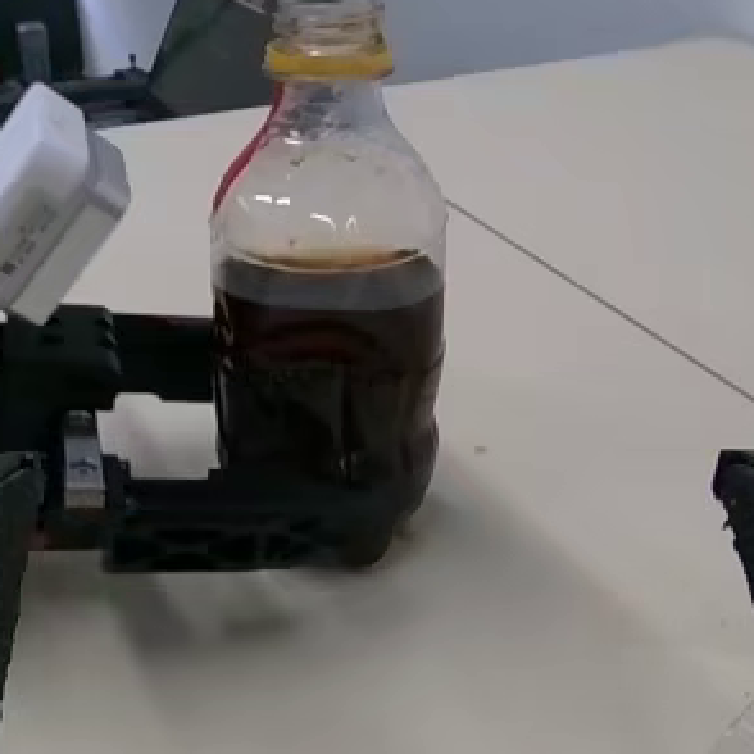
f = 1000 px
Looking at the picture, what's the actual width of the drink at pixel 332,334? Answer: 6.1 cm
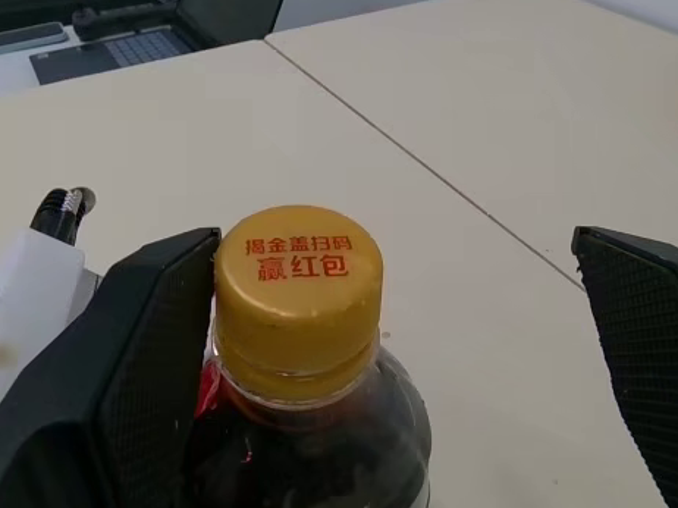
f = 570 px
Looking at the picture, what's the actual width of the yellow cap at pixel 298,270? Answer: 2.6 cm
